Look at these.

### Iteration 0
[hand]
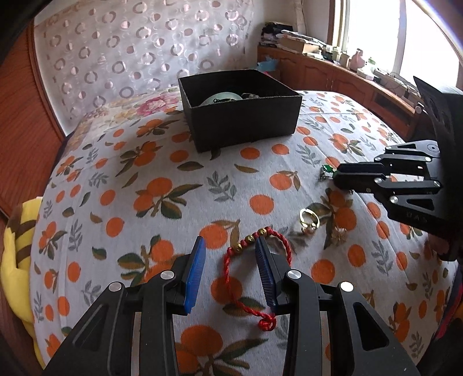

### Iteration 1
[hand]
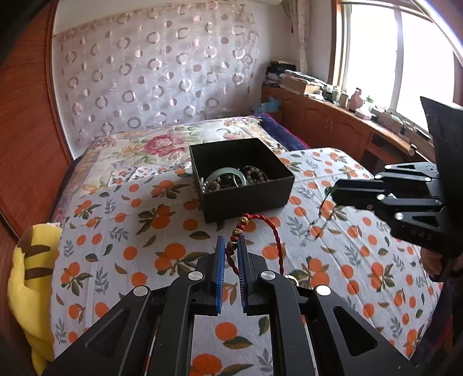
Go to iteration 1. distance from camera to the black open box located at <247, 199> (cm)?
22.8
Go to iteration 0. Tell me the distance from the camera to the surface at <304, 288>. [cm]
6.2
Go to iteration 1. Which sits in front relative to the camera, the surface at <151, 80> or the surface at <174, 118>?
surface at <151, 80>
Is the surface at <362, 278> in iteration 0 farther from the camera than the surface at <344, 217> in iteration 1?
No
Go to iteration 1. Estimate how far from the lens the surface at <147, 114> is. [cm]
169.1
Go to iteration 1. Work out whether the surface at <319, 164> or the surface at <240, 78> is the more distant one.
surface at <240, 78>
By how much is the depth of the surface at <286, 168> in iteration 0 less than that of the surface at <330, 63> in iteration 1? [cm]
112.0
